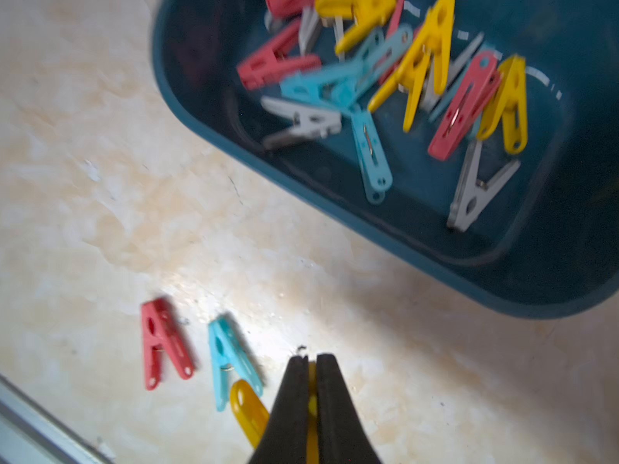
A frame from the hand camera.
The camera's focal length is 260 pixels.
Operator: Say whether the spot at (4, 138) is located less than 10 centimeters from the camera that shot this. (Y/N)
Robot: N
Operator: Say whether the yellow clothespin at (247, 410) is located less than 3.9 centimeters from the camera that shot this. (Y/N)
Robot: N
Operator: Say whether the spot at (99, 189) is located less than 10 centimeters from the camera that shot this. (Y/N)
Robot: N
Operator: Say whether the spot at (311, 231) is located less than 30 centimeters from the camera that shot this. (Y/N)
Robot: Y
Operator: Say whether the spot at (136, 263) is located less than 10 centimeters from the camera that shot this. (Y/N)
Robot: N
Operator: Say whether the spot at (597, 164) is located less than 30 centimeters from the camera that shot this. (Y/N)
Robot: Y
